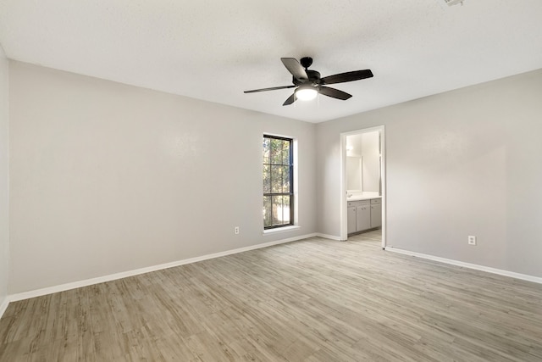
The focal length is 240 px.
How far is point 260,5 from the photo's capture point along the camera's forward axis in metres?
1.89

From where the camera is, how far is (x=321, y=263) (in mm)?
3795

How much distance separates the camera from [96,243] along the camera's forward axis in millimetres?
3102

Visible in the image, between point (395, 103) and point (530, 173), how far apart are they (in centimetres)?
206

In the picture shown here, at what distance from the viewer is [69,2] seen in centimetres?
186

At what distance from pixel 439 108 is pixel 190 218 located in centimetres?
426

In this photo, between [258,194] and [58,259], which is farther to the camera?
[258,194]

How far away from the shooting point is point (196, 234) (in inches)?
154

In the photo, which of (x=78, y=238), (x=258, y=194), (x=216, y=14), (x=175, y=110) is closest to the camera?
(x=216, y=14)

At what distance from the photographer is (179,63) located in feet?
9.13

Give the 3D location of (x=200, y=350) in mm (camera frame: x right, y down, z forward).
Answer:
(-533, 1277, 1847)

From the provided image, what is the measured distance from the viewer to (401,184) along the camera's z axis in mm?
4293

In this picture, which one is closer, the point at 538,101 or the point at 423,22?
the point at 423,22

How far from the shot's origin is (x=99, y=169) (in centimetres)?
314

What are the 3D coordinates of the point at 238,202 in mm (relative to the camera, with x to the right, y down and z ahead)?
(-588, 382, 4414)

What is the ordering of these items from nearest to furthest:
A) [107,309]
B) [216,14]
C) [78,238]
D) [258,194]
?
[216,14]
[107,309]
[78,238]
[258,194]

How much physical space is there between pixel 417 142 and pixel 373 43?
2.33 m

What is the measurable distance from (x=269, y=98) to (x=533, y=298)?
402 cm

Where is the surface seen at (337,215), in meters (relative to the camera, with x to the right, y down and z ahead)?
(1.44, 0.75, 5.29)

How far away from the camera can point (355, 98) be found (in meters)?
4.00

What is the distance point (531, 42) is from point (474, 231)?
237 cm

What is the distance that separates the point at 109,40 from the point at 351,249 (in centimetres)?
456

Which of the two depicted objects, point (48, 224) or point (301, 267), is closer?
point (48, 224)
